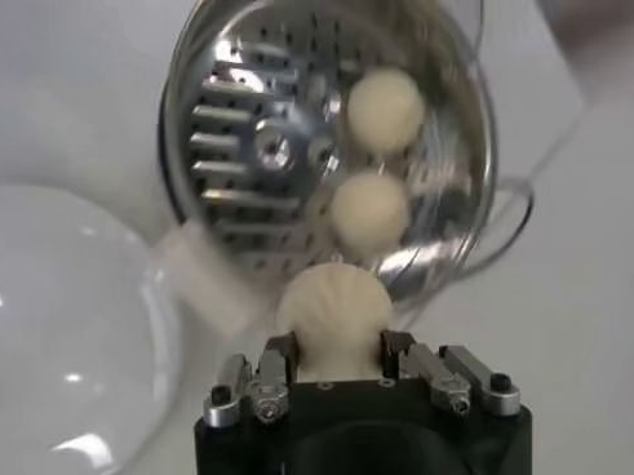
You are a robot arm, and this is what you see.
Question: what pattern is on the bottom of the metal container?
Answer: rows of slots and small round holes

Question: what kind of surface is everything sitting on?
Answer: It's a plain, pale white or light grey surface.

Question: Is the pot at pixel (456,76) out past 30 centimeters from the camera?
Answer: yes

Question: How far away does the spot at (22,242) sit from the point where this was shot?
Answer: 42.0 centimeters

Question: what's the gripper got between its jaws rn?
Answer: a round cream-white bun

Question: How far away from the viewer does the spot at (176,131) sit?
Answer: 34.2 centimeters

